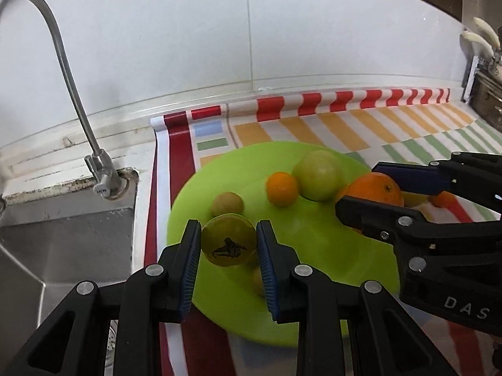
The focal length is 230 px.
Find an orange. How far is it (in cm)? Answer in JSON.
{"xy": [283, 185], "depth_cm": 20.9}
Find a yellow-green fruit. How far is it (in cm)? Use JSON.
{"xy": [227, 237], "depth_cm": 11.1}
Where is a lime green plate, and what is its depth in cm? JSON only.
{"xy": [350, 258], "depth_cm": 17.0}
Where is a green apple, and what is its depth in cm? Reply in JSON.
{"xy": [316, 172], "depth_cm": 20.3}
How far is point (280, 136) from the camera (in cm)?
32.3
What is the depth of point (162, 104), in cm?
32.7
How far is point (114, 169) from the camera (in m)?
0.276
